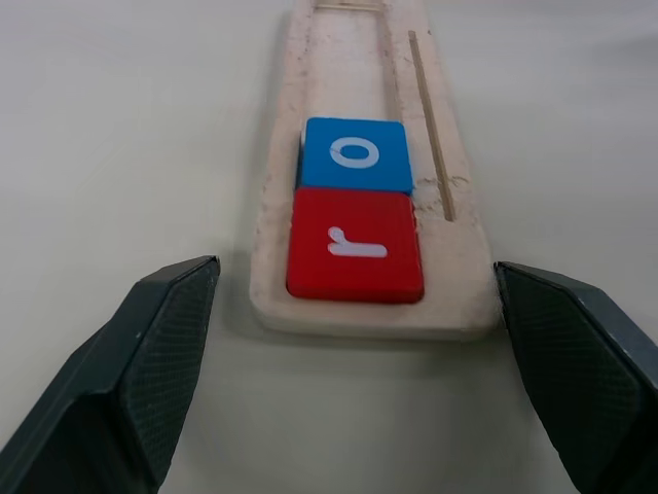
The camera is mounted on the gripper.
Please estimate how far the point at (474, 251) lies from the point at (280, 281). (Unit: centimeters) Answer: Approx. 4.9 centimeters
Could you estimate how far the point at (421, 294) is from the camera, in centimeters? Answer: Approx. 9.2 centimeters
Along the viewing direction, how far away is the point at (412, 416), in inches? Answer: Approx. 3.5 inches
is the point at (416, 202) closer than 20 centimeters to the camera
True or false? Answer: True
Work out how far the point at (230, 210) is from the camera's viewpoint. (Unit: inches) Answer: Approx. 4.9 inches
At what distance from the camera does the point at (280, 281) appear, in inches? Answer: Approx. 3.7 inches
